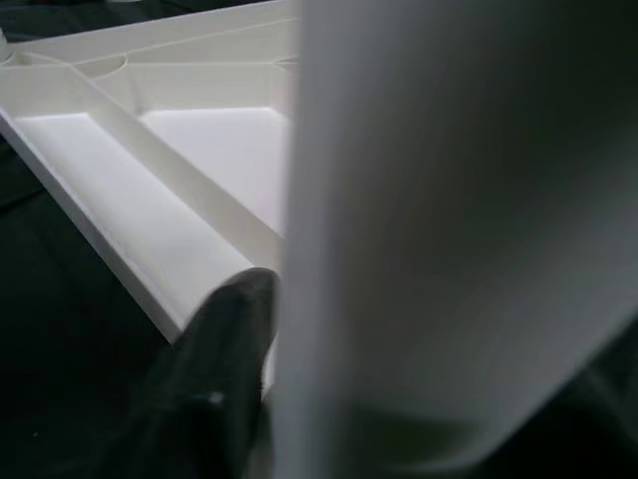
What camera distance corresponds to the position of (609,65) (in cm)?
11.3

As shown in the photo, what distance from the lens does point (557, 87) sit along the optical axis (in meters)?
0.12

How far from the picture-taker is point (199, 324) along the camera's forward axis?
0.07m
